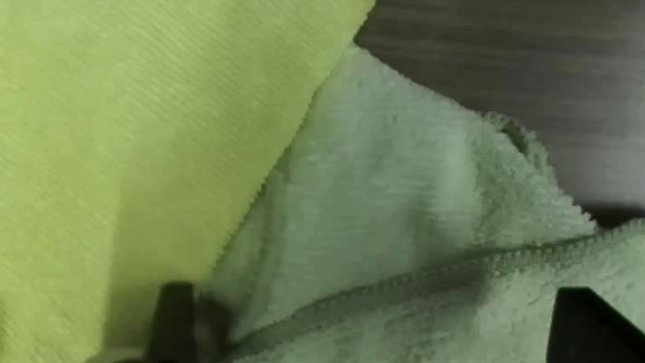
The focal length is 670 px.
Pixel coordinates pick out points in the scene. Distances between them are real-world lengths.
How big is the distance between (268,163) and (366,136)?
25mm

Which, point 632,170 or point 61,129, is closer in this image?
point 61,129

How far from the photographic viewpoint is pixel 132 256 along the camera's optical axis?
16.0cm

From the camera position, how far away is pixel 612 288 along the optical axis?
190mm

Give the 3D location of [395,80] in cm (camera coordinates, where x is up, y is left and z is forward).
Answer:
(2.5, -1.8, 17.2)

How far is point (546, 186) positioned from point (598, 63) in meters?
0.042

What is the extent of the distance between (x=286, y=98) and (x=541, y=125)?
7.6 cm

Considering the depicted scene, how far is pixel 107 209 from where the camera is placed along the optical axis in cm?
15.8

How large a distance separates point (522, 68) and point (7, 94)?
0.134 m

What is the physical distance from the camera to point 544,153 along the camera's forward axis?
0.617 feet

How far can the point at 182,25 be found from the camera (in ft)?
0.513

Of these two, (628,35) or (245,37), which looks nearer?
(245,37)

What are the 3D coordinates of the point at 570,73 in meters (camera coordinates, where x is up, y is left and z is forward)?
(0.029, -0.067, 0.194)

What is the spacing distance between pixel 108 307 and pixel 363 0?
0.098m

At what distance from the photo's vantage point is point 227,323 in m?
0.166

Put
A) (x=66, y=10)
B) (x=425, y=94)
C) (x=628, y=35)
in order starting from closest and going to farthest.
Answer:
(x=66, y=10), (x=425, y=94), (x=628, y=35)

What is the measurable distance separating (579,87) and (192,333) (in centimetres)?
12.7

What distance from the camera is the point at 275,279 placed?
164mm

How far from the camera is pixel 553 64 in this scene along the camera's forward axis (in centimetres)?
19.2

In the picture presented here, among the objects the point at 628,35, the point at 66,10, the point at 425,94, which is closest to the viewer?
the point at 66,10

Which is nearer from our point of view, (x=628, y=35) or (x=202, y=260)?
(x=202, y=260)

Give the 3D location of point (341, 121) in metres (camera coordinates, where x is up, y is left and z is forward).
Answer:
(0.015, -0.004, 0.166)

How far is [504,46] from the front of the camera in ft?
0.619
